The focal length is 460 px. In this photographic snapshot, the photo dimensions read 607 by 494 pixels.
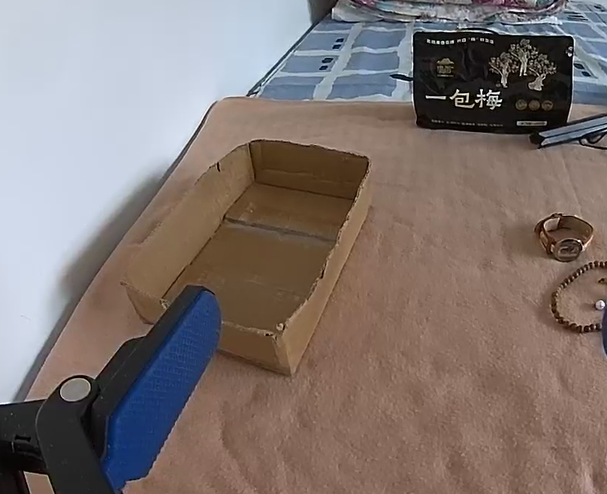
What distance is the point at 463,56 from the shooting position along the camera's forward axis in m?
0.58

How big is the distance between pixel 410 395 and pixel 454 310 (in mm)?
98

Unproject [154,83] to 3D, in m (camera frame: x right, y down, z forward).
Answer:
(-0.219, -0.218, 0.605)

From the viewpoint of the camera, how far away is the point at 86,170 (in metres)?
0.50

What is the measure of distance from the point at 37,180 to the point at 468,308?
0.45 meters

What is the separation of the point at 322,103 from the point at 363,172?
293 mm

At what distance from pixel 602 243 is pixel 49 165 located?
60.0 cm

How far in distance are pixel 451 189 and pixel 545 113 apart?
0.682 ft

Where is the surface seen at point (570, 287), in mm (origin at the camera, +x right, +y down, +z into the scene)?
(253, 48, 395)

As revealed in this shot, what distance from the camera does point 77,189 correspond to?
48.7cm

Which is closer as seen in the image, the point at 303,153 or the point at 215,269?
the point at 215,269

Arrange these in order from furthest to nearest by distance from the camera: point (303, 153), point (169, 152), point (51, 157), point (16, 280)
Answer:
point (169, 152), point (303, 153), point (51, 157), point (16, 280)

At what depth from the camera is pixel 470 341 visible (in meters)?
0.38

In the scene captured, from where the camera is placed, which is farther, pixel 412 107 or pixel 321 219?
pixel 412 107

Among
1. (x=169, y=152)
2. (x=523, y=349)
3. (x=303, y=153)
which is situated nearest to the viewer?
(x=523, y=349)

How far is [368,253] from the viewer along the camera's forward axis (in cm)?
48.1

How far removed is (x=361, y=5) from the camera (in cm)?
117.4

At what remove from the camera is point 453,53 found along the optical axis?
585mm

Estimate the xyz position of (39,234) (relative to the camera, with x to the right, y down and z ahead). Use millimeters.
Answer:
(-283, 0, 436)

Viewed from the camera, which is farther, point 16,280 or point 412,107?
point 412,107

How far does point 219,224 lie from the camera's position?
0.54 metres

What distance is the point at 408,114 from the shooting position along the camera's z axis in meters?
0.70

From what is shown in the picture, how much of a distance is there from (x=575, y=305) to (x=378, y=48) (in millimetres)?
823
